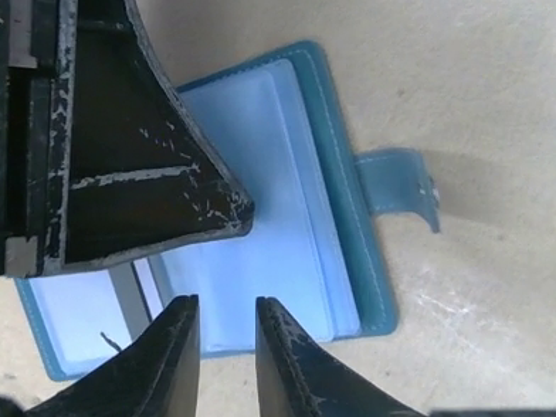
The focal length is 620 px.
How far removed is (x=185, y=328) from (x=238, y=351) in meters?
0.121

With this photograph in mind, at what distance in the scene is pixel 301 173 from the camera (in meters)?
0.204

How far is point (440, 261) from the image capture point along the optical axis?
21.0 centimetres

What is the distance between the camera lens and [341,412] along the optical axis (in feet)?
0.257

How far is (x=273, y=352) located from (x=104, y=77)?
9.3 cm

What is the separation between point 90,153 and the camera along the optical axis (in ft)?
0.532

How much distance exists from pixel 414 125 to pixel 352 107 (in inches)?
0.84

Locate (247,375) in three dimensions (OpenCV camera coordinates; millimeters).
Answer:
(-13, 66, 243)

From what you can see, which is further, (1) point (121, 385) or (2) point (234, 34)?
(2) point (234, 34)

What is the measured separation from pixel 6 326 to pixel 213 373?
10.6 cm

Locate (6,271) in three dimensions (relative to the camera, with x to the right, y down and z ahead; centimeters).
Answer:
(-5.9, 1.4, 12.9)

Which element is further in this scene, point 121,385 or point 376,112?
point 376,112

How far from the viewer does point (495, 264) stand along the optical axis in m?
0.204

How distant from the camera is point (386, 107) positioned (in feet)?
0.671

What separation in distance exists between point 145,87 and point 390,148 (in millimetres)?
84

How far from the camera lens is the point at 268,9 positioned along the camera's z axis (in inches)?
8.25

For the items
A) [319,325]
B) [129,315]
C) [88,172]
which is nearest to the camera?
[88,172]

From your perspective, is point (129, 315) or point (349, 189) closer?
point (349, 189)

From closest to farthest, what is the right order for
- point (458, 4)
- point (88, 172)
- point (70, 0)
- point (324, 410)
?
1. point (324, 410)
2. point (70, 0)
3. point (88, 172)
4. point (458, 4)

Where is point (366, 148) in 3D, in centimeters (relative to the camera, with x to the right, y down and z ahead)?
(2.9, -2.0, 20.9)

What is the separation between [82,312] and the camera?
0.251 meters

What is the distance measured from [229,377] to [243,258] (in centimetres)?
5.7

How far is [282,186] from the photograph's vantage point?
20.8 centimetres
